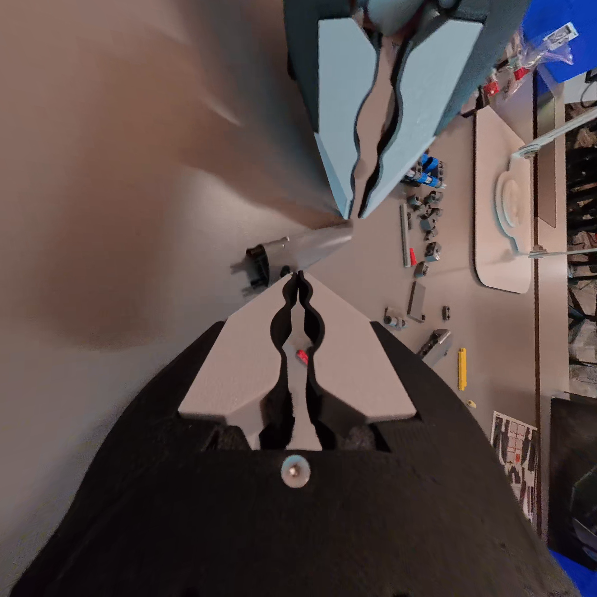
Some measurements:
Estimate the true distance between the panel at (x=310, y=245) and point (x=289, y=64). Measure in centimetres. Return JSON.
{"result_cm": 11.8}
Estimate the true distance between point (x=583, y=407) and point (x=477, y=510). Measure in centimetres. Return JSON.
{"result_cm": 54.3}
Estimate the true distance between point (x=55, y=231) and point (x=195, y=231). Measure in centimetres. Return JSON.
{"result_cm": 5.5}
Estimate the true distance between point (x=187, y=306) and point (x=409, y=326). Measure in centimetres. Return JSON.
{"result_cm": 18.5}
